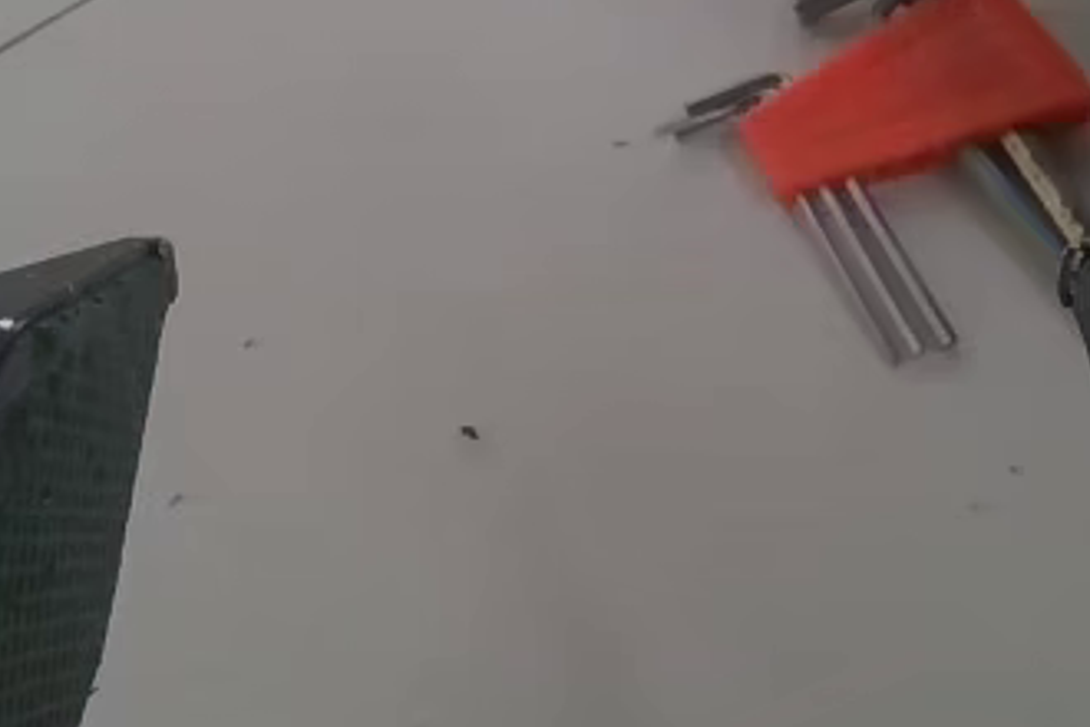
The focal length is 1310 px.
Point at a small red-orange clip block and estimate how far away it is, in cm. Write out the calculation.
Location: (959, 74)
Endpoints: (779, 197), (1047, 34)
Size in the image = sqrt((1047 - 779)^2 + (197 - 34)^2) = 314 px
True size: about 4.8 cm
Depth = focal length * true size / size in the image = 1310 * 4.8 / 314 = 20.0 cm
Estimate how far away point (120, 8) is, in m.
0.242
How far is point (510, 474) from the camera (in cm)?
17.6
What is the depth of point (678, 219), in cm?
19.6
